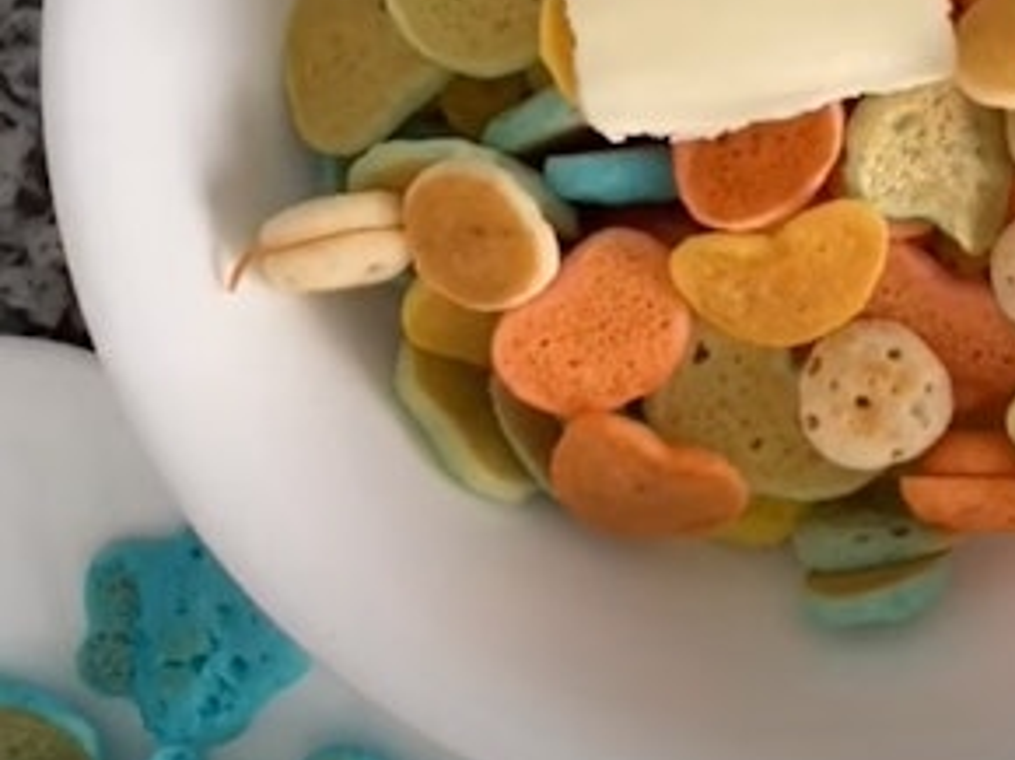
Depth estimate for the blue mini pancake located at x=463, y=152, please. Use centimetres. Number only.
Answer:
46.6
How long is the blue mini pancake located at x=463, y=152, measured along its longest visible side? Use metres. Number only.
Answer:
0.026
